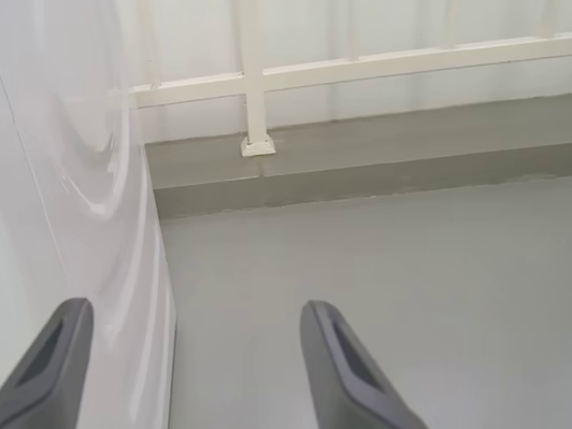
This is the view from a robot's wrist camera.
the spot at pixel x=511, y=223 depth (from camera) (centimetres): 99.0
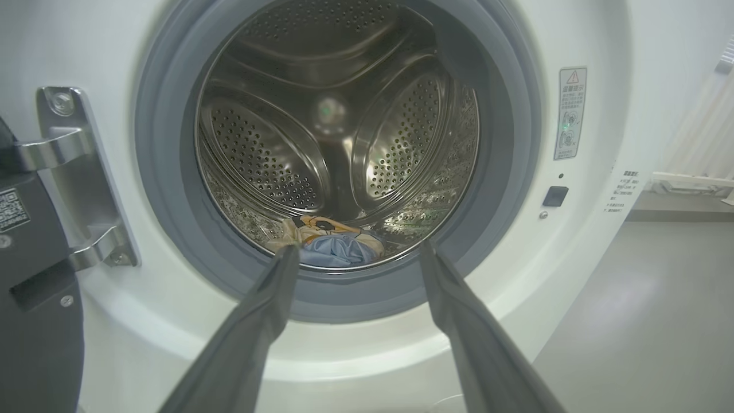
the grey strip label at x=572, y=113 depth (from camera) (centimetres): 23.3
